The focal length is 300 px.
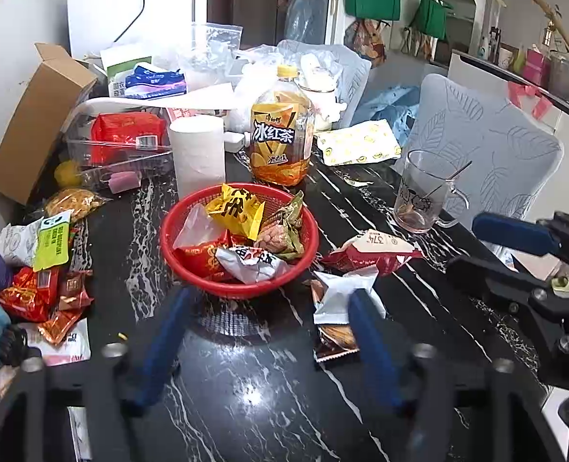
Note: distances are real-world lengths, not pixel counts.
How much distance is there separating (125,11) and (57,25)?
30.2 centimetres

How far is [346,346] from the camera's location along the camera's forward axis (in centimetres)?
27.1

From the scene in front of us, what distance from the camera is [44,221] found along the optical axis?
1.096ft

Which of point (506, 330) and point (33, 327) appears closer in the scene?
point (33, 327)

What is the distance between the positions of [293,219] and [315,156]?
0.30 m

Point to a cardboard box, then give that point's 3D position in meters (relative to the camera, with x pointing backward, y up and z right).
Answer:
(35, 120), at (-0.305, 0.162, -0.372)

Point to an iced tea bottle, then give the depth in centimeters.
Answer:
(279, 144), 45.1 centimeters

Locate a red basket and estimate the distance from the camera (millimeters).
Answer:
[170,246], 298 millimeters

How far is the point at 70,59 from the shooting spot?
40.7 cm

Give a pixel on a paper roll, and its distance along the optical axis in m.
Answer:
[197, 154], 0.376 m

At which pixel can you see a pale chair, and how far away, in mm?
(485,149), 602 mm

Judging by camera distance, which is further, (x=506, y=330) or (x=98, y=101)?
(x=98, y=101)

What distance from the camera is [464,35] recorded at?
253.1cm

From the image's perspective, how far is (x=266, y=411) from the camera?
9.15 inches

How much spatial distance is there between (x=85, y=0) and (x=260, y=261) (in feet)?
3.38

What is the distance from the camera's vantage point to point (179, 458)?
0.19 metres

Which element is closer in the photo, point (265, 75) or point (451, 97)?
point (265, 75)

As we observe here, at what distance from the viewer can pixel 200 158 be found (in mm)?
381

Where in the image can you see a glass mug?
(422, 192)

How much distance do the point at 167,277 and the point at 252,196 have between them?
0.15m

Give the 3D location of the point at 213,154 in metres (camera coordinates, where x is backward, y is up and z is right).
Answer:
(-0.386, 0.104, -0.096)

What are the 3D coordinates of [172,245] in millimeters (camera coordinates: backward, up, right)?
(-304, -17, -120)

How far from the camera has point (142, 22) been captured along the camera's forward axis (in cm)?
72.6
